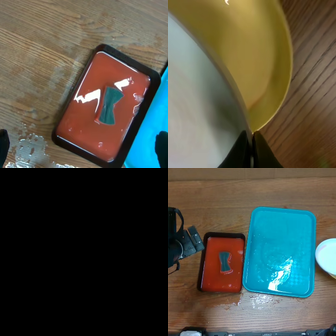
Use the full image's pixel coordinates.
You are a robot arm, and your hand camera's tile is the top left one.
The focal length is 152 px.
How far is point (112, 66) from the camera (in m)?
0.406
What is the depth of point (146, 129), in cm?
40.7
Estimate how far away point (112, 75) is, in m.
0.405
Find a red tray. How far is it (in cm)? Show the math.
Position in the image: (82, 122)
Edge pixels: (83, 157), (129, 57)
Size in pixels = sqrt((129 - 83)**2 + (157 - 57)**2) = 110 px
Real size ~ 27.9 cm
Depth = focal length * real size / size in pixels = 152 * 27.9 / 110 = 38.6 cm
